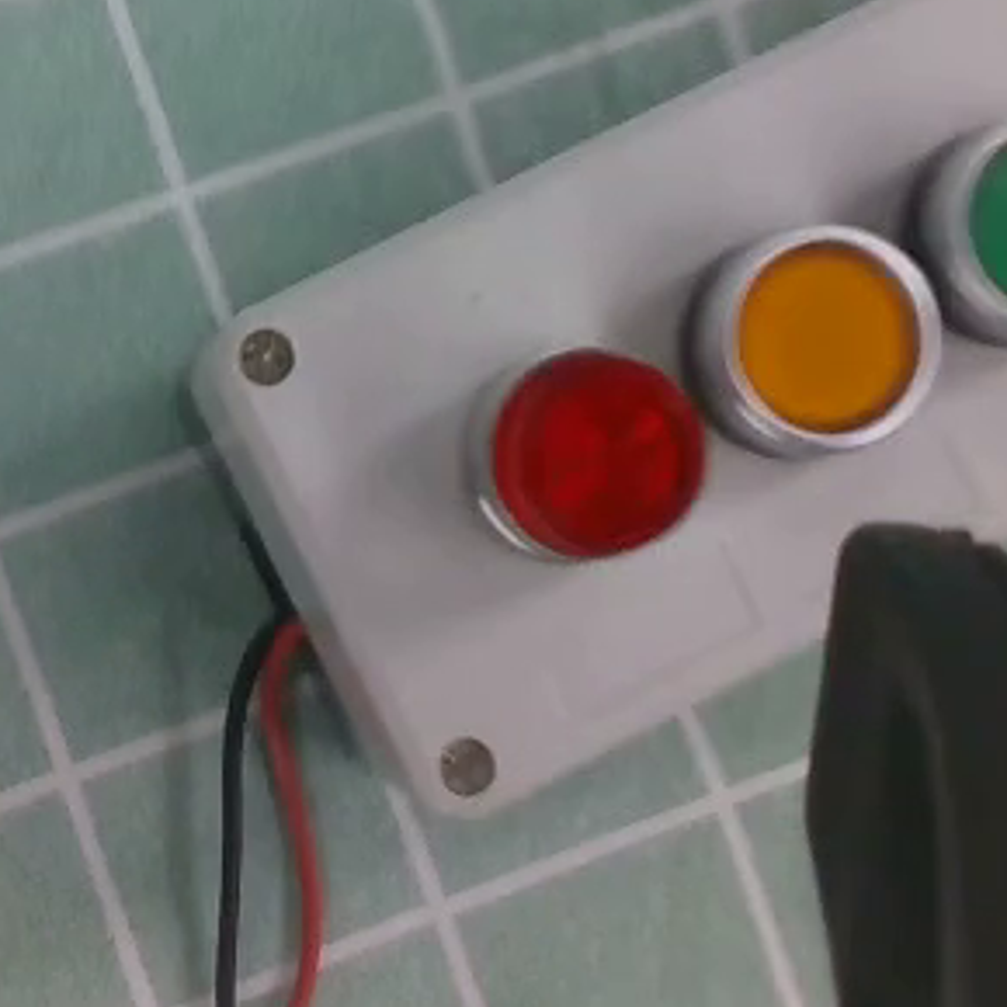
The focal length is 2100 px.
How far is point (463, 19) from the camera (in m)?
0.336
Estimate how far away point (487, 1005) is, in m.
0.325
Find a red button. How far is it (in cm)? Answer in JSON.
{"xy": [592, 439], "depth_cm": 25.1}
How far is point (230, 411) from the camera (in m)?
0.267
